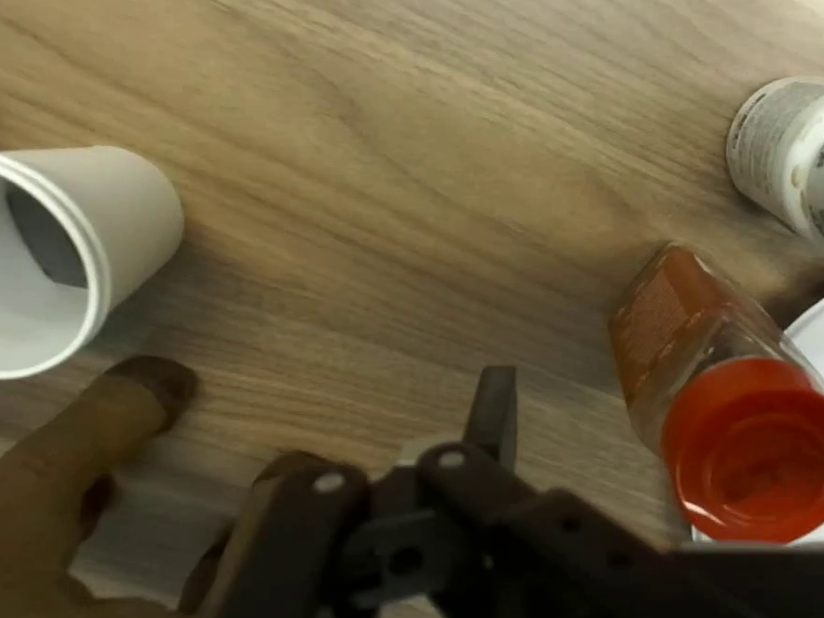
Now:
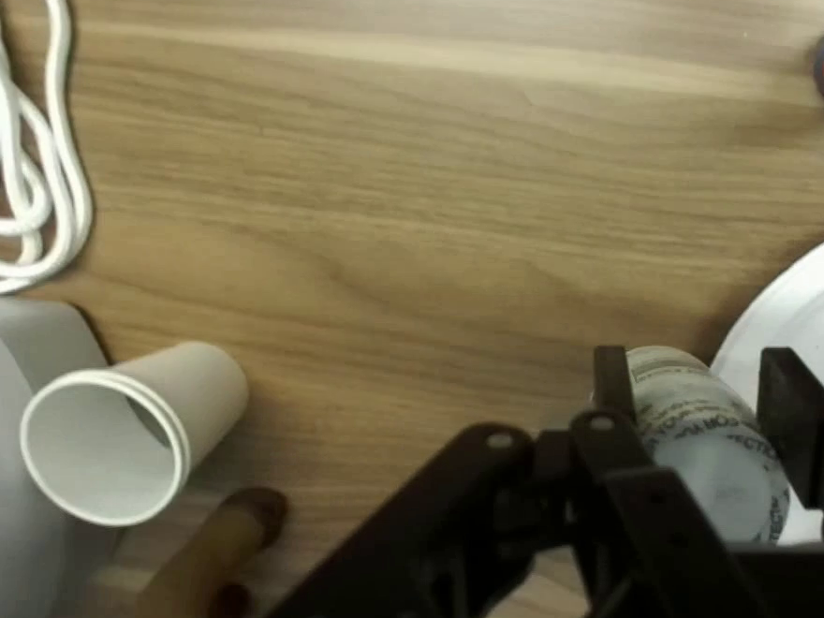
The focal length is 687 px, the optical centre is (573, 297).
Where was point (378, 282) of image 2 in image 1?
[401, 142]
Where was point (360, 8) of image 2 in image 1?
out of view
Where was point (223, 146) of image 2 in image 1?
out of view
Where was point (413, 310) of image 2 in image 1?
[435, 189]
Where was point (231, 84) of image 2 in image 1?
out of view
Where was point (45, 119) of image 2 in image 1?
out of view
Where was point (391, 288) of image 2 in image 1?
[415, 155]
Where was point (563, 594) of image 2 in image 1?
hidden
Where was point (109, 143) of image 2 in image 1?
out of view
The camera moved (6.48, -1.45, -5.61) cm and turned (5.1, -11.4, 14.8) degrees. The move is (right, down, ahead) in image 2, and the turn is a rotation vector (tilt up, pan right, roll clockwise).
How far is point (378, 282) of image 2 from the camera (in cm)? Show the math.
In image 1: (401, 142)
Lens distortion: small
Corrected for the turn = (401, 142) rotated by (-5.1, 11.4, -14.8) degrees = (517, 238)
Disparity in x = 517 - 378 = 139 px
Pixels from centre = 517 - 573 = -56 px
Depth = (focal length * move right - pixels from centre * move ahead) / disparity = (687 * 6.48 - (-56) * (-5.61)) / 139 = (4451.76 - 314.16) / 139 = 4137.6 / 139 = 29.8 cm
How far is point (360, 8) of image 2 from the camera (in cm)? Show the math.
In image 1: out of view, so can't triangulate
Estimated depth ≈ 27.4 cm
